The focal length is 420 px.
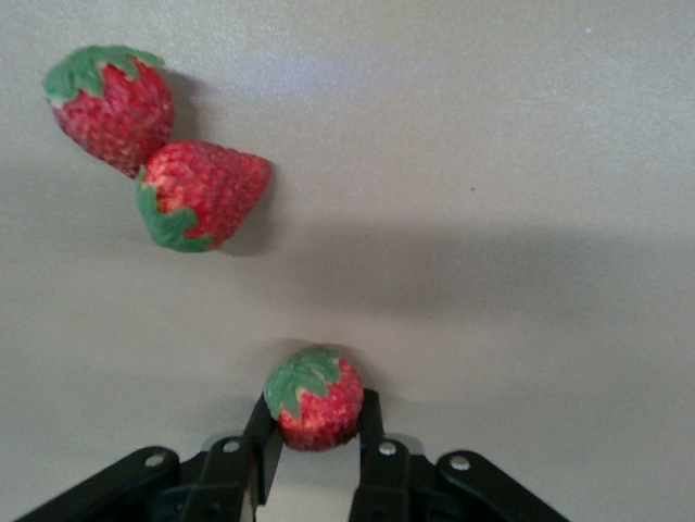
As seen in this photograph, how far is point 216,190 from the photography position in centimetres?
11.4

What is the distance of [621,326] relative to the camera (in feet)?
0.485

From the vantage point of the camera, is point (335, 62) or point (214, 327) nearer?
point (335, 62)

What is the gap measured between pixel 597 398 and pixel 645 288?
0.145 feet

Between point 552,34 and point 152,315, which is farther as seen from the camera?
point 152,315

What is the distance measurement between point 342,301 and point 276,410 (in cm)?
4.1

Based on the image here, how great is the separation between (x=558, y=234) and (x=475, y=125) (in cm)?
4.6

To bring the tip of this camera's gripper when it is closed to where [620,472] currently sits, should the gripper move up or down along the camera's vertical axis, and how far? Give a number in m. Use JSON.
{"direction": "down", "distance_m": 0.023}

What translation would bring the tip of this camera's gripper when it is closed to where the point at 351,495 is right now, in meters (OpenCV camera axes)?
(0.011, 0.033, 0.002)

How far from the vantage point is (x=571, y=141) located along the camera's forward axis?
132mm

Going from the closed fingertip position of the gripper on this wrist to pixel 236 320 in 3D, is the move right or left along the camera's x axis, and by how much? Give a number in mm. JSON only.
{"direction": "left", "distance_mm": 29}

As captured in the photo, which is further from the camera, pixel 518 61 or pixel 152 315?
pixel 152 315

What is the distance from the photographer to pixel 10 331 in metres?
0.148

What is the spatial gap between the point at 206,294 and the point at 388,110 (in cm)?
8.6

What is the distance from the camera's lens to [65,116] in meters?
0.104

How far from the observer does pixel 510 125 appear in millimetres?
131

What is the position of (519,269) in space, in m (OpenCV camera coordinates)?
(0.058, 0.002, 0.143)

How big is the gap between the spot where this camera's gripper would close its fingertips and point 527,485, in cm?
8.6

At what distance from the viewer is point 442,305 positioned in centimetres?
14.6

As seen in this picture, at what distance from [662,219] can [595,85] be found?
0.050 meters

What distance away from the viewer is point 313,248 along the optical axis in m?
0.141

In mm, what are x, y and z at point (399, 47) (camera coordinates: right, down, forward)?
(15, -64, 125)

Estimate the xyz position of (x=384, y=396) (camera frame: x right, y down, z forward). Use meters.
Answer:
(0.013, 0.049, 0.155)

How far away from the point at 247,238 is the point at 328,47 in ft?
0.212

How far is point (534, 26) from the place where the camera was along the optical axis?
0.124m
